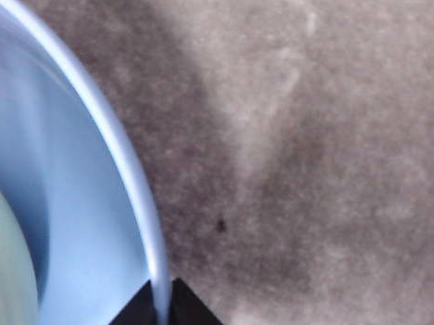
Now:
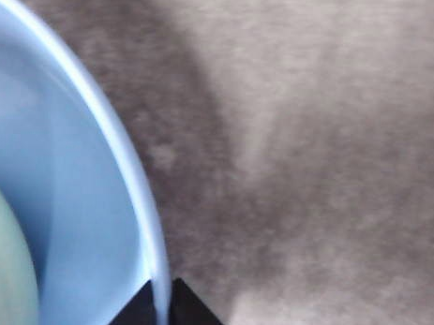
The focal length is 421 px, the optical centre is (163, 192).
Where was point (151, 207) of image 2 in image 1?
moved
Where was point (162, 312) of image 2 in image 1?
moved
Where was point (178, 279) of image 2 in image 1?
on the gripper
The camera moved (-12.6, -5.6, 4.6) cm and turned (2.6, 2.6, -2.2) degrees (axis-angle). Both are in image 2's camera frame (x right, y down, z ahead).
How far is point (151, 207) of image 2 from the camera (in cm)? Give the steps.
Same point in image 1: it moved, so can't triangulate
Depth ≈ 10.3 cm
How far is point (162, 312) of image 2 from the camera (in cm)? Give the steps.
Same point in image 1: it moved, so can't triangulate
Depth ≈ 10.3 cm
